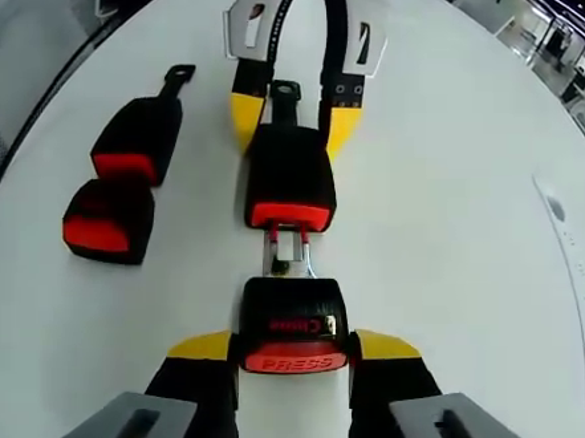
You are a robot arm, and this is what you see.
Along the viewing direction, how far away is the spot at pixel column 220, row 55 (meters)? Approximately 0.275 metres.
For this image, determine the depth of the spot at pixel column 320, row 210. (Unit: meters) Approximately 0.156 metres.
the depth at the spot at pixel column 333, row 264 (meters)? Approximately 0.167 metres.
What's farther from the viewpoint: the spot at pixel column 232, row 150 or the spot at pixel column 263, row 356? The spot at pixel column 232, row 150.
Check whether the distance from the camera to the spot at pixel column 251, row 89 exceeds 0.1 metres. Write 1 for yes and 0 for no. 1
